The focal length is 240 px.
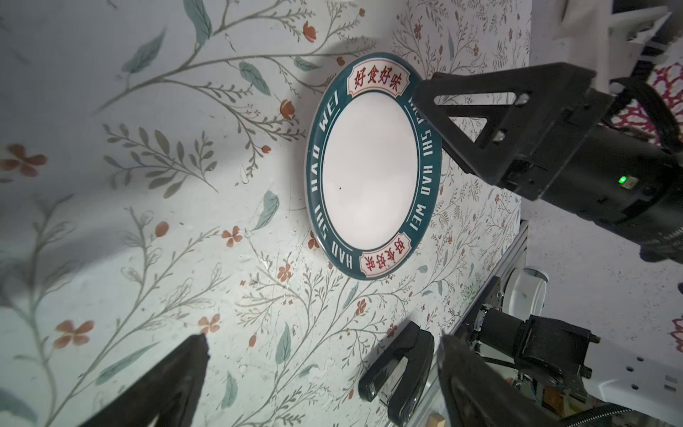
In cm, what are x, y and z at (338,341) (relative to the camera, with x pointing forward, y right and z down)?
(23.0, 1.6, 11.7)

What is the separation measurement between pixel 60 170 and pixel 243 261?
9.7 centimetres

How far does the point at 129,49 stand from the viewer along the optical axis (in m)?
0.112

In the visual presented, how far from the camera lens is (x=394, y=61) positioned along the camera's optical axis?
0.192 m

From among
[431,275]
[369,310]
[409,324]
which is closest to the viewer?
[369,310]

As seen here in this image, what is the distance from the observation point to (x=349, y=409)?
0.256m

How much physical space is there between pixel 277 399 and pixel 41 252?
179 millimetres

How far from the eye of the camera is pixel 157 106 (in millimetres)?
121

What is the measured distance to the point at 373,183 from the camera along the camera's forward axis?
0.719ft

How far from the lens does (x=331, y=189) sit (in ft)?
0.628

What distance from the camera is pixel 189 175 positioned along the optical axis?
134 mm

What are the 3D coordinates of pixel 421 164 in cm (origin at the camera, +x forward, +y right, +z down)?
(25.2, 10.6, -4.7)

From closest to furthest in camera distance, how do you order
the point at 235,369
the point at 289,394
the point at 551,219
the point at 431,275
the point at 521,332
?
the point at 235,369 → the point at 289,394 → the point at 431,275 → the point at 521,332 → the point at 551,219

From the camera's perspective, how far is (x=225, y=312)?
158mm

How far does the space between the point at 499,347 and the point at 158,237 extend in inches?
20.90

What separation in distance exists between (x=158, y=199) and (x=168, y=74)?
0.060 metres

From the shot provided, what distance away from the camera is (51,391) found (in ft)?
0.368

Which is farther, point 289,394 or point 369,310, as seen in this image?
point 369,310

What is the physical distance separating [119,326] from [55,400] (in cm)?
3.7

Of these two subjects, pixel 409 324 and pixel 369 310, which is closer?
pixel 369 310

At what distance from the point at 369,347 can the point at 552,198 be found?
0.210 metres

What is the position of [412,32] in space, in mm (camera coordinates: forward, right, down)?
(232, 89, -164)
